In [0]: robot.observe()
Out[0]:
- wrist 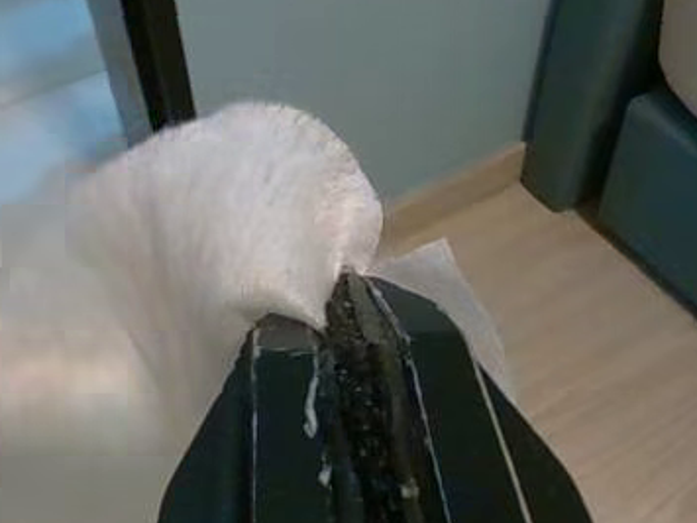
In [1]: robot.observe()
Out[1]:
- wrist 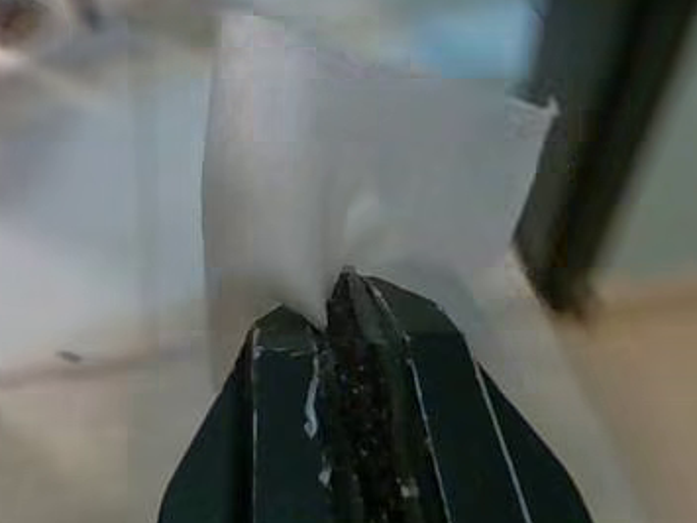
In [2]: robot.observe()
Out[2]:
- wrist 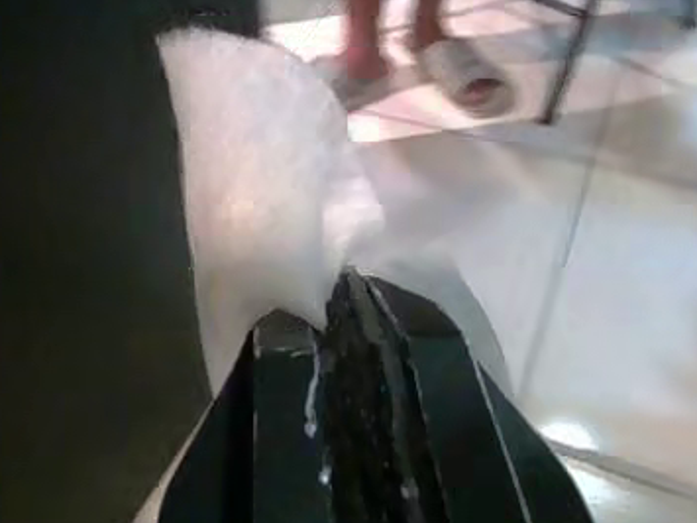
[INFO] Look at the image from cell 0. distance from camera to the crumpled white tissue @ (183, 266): 4.4 inches
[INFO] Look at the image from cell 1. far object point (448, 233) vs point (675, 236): Point (675, 236)
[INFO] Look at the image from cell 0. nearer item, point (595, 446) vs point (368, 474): Point (368, 474)
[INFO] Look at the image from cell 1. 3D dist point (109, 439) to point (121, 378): 2.6 inches
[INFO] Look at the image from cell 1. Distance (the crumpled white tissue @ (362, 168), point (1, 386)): 33.5 inches
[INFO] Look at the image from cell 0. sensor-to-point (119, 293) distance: 5.1 inches
